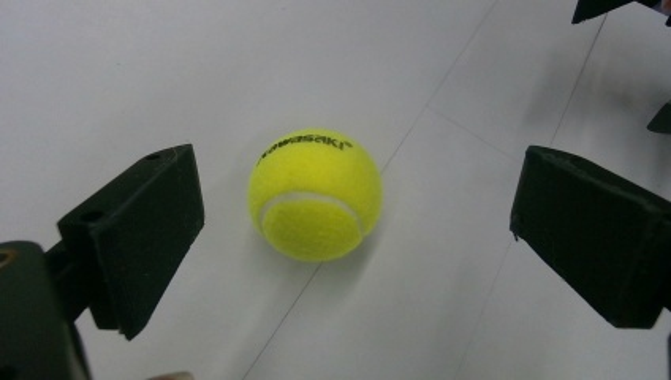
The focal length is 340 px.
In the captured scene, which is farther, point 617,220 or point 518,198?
point 518,198

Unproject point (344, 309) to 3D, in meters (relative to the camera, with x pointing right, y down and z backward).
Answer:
(0.005, 0.064, -0.186)

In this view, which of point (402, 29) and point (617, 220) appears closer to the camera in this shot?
point (617, 220)

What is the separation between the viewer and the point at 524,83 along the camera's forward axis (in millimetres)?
279

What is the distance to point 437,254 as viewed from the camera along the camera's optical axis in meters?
0.207

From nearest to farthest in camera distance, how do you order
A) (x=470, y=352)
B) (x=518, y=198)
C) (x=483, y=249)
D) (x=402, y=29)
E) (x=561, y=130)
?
(x=518, y=198) < (x=470, y=352) < (x=483, y=249) < (x=561, y=130) < (x=402, y=29)

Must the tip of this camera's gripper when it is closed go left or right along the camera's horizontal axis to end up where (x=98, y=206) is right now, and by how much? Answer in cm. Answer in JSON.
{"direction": "left", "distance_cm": 4.9}

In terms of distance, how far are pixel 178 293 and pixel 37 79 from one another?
0.166 m

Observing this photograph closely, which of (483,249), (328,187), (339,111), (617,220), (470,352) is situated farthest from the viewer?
(339,111)

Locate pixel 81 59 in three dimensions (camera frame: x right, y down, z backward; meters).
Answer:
(-0.168, -0.087, -0.225)

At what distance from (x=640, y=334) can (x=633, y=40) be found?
0.907ft

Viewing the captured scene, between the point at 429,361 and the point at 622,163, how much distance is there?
21.5 centimetres

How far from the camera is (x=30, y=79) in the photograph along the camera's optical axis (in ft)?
0.700

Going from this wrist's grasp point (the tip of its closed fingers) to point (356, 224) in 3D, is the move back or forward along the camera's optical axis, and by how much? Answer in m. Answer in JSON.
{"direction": "forward", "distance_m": 0.046}

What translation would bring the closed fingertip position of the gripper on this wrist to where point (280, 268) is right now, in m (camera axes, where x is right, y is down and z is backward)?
(-0.035, 0.048, -0.082)

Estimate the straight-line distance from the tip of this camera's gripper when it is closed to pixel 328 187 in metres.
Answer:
0.038

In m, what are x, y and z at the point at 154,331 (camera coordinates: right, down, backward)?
(-0.089, 0.069, -0.168)

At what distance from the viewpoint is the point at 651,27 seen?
0.336 m

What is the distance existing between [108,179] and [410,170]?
183 mm

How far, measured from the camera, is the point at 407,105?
0.251 meters

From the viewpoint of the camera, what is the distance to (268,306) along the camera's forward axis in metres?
0.181

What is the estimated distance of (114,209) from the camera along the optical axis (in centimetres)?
6.3

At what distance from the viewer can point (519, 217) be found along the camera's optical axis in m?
0.089

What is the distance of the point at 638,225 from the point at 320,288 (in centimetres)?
15.0

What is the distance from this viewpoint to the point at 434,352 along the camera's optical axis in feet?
0.602

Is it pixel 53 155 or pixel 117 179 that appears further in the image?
pixel 53 155

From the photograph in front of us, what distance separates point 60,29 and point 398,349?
29.8cm
